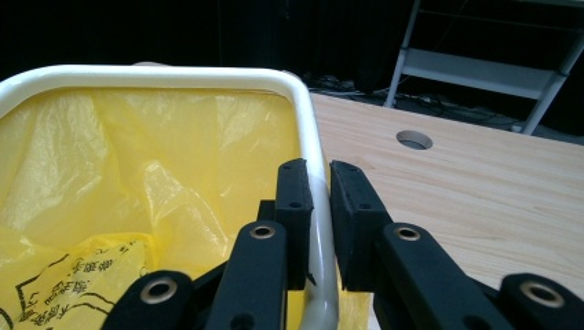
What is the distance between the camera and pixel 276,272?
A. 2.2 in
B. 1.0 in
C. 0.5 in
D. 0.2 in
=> A
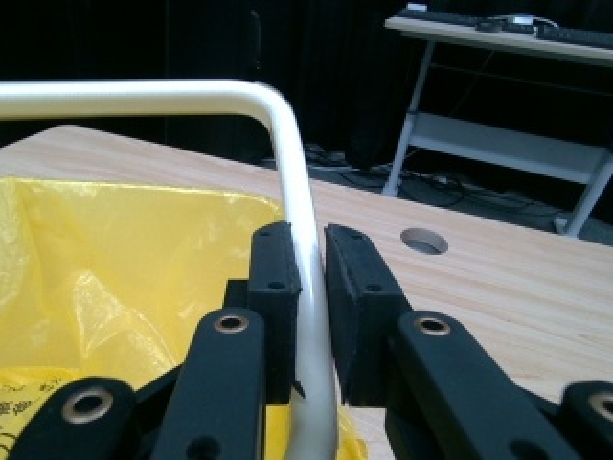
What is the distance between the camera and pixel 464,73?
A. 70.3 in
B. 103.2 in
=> A
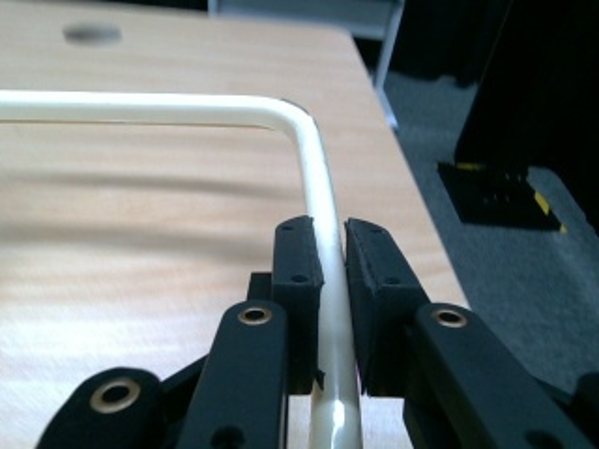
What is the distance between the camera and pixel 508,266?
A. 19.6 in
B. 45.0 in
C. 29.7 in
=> B
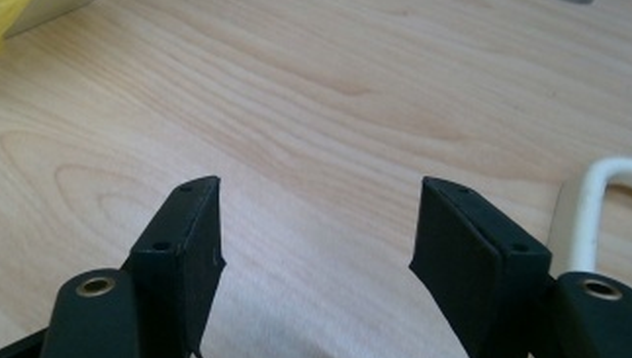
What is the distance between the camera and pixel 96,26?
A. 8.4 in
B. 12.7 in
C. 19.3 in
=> A
